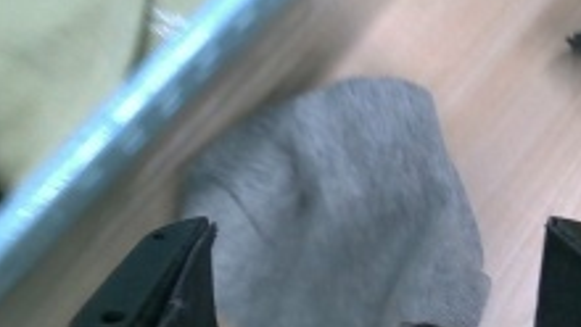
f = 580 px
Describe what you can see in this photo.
A crumpled piece of grey fabric lies on a light brown surface with a wood grain look, with black gripper fingers at the lower edges. A shiny pale blue bar or edge runs diagonally across the upper left, with something olive green beyond it. The picture is blurry, and a small dark object is partly visible at the right edge.
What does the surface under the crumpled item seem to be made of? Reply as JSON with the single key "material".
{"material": "wood or wood-look laminate"}
Estimate how far the grey sock seen at (344, 214) lies from the surface at (305, 1) in the physical scene. (in cm)
Taking depth into account, the surface at (305, 1) and the grey sock seen at (344, 214) are 8.3 centimeters apart.
Depth comparison between the grey sock seen at (344, 214) and the surface at (476, 96): which is farther?
Between the grey sock seen at (344, 214) and the surface at (476, 96), the greater distance from the camera belongs to the surface at (476, 96).
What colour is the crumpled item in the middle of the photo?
Grey
